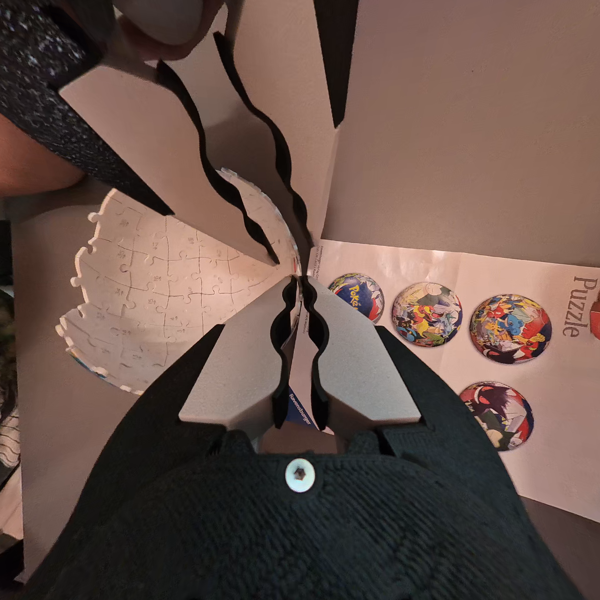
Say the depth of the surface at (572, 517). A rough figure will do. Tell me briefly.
The depth is 0.15 meters.
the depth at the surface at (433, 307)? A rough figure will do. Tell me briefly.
The camera is 0.18 meters from the surface at (433, 307).
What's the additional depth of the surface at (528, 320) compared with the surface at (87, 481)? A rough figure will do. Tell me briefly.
It's 0.11 meters deeper.
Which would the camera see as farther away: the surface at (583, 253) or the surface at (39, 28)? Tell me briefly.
That's the surface at (583, 253).
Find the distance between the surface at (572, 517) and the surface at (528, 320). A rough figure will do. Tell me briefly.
I'd say 0.12 meters.
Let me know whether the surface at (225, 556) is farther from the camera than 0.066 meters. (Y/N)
N
